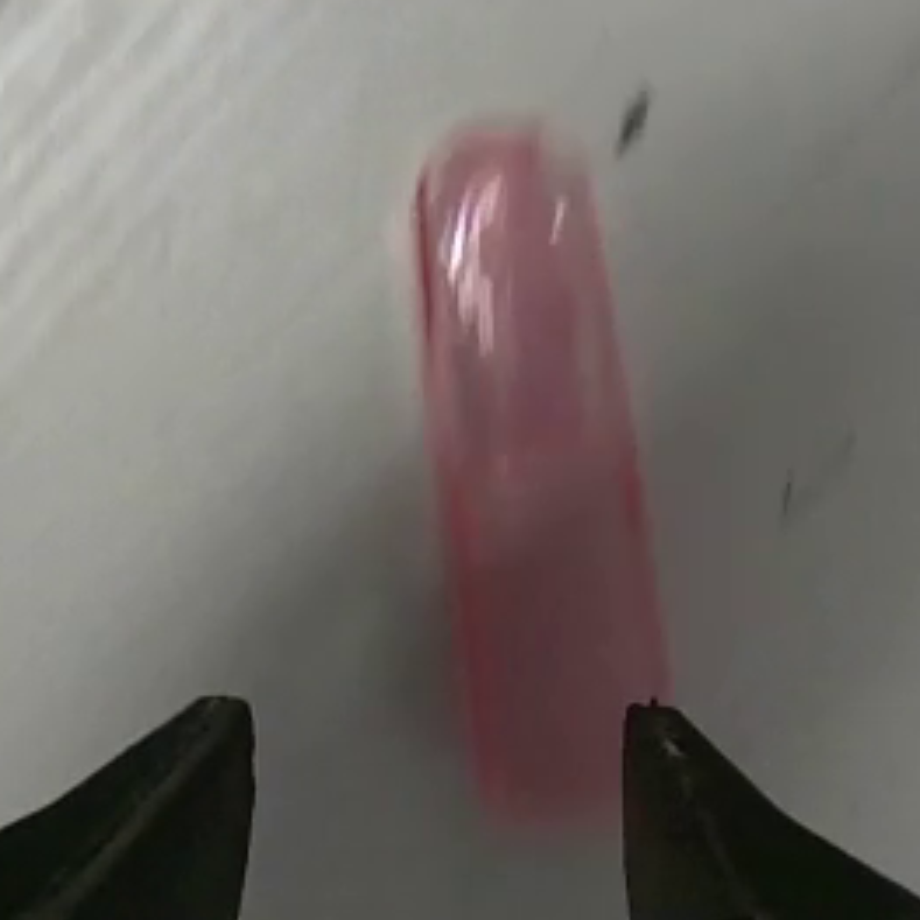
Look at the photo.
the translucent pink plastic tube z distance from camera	0.174 m
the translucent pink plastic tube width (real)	0.025 m
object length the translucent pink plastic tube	0.088 m
